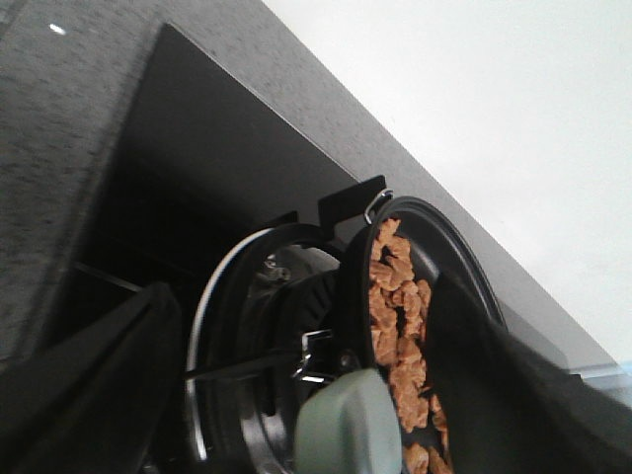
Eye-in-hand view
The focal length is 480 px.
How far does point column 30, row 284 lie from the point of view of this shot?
7 inches
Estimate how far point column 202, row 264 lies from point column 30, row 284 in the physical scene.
3 inches
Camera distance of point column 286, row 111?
14 inches
